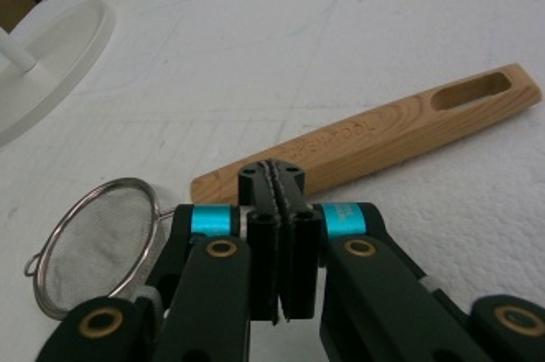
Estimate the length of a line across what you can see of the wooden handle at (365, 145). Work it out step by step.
Actual size ~ 2.0 cm
Opposite edges: (355, 115), (374, 169)
Size in the image = sqrt((374 - 355)**2 + (169 - 115)**2) = 57 px
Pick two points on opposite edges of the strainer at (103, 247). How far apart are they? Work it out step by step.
Actual size ~ 6.7 cm
Opposite edges: (49, 316), (151, 187)
Size in the image = sqrt((151 - 49)**2 + (316 - 187)**2) = 164 px
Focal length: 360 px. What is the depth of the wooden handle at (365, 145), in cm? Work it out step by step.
Distance from the camera = focal length * actual size / size in the image = 360 * 2.0 / 57 = 12.6 cm
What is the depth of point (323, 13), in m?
0.195
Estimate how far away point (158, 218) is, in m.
0.153
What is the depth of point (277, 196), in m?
0.087
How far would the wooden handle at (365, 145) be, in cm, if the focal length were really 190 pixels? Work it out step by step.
Distance from the camera = focal length * actual size / size in the image = 190 * 2.0 / 57 = 6.7 cm
